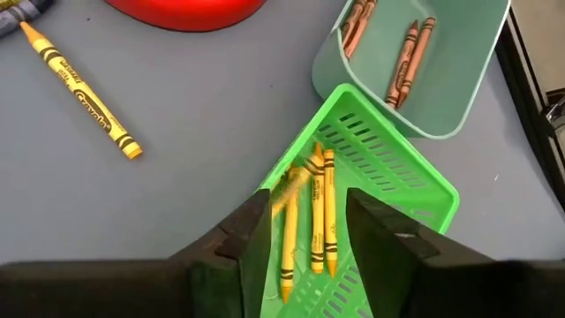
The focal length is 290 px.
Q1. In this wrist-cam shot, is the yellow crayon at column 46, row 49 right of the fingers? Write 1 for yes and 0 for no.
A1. 0

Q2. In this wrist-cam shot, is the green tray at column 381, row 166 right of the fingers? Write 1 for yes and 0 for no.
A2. 1

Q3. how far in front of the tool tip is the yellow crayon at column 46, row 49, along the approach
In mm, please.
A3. about 70 millimetres

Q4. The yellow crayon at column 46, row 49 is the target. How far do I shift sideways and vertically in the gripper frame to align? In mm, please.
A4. left: 139 millimetres; up: 56 millimetres

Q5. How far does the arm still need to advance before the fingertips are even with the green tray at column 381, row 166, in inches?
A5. about 3.5 inches

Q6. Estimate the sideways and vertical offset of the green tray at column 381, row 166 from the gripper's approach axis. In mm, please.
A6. right: 58 millimetres; down: 20 millimetres

